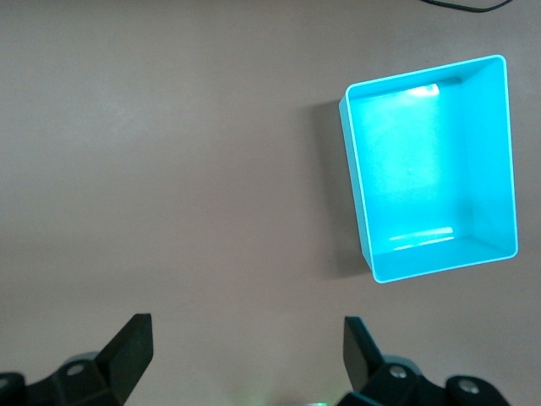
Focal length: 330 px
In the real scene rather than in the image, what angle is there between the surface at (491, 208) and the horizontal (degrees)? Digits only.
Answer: 85
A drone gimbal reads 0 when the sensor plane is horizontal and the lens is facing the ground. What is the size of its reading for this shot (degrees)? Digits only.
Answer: 10
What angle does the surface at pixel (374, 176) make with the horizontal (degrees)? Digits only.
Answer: 1
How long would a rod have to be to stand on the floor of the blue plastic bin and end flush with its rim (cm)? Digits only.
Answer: 9.8
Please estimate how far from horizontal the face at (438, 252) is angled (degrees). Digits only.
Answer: 87
